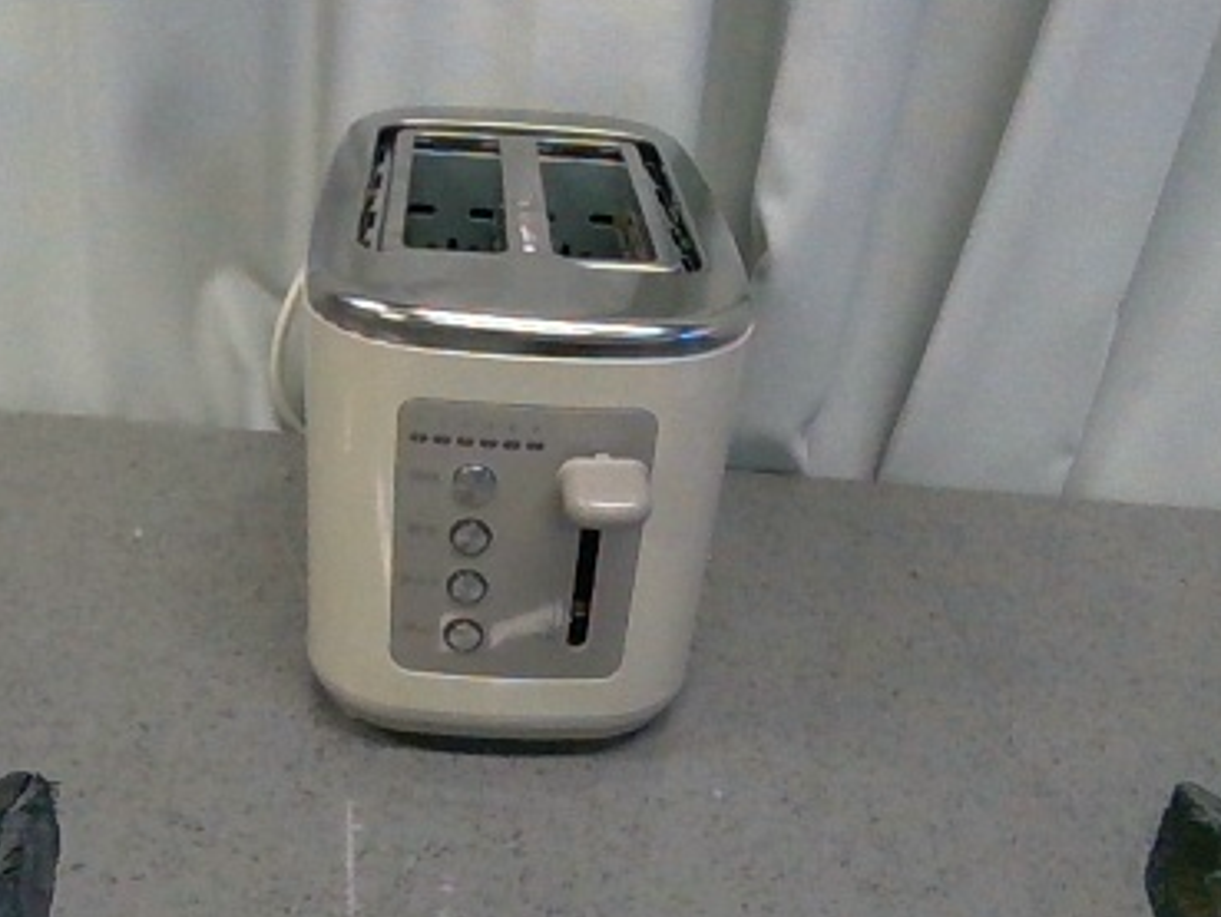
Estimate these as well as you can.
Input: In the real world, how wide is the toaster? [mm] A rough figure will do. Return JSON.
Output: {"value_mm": 141}
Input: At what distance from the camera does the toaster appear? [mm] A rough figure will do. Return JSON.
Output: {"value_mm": 417}
